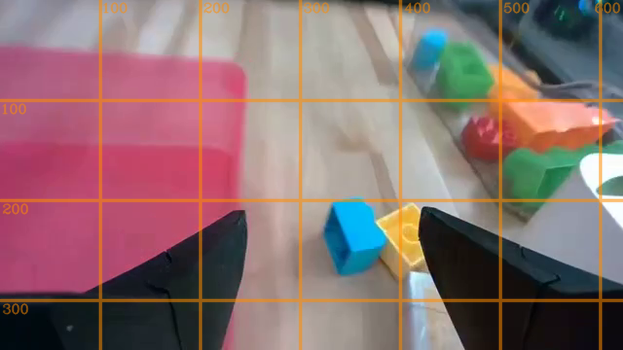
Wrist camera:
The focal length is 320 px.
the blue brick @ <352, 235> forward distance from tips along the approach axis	52 millimeters
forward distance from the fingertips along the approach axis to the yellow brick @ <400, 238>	63 millimeters
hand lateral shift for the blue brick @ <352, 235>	12 millimeters to the right
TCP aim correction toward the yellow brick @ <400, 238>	42 millimeters to the right and 45 millimeters down
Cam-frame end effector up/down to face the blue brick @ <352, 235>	down
